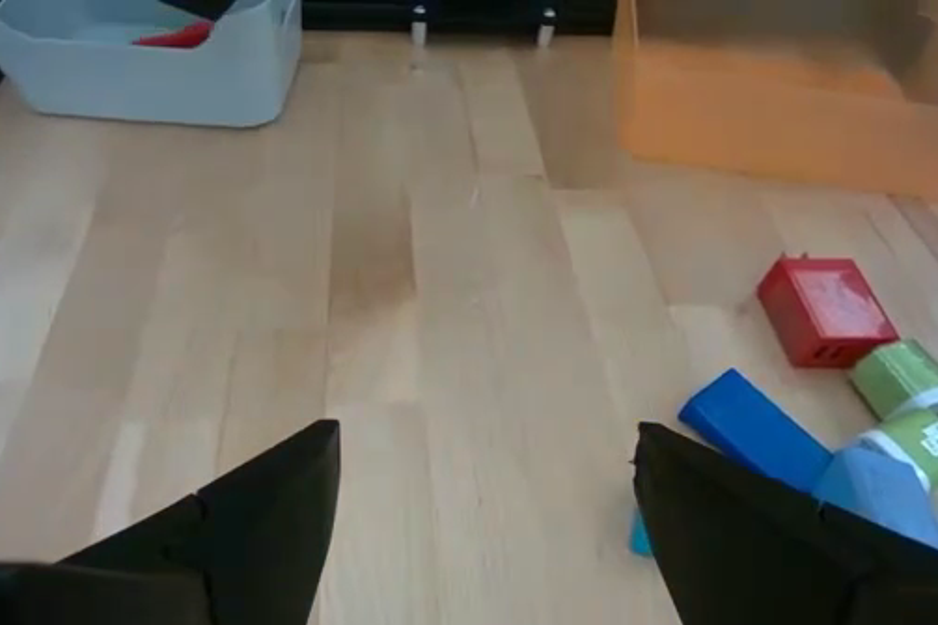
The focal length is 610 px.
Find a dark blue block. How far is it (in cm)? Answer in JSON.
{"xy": [754, 430], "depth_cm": 27.6}
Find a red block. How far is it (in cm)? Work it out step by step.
Location: (828, 310)
Opposite edges: (790, 256), (853, 364)
Apparent size = sqrt((853 - 790)**2 + (364 - 256)**2) = 125 px
True size ~ 6.5 cm
Distance = focal length * true size / apparent size = 610 * 6.5 / 125 = 31.7 cm
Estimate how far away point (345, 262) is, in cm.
34.5
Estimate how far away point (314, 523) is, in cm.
8.9
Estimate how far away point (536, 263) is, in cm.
35.4
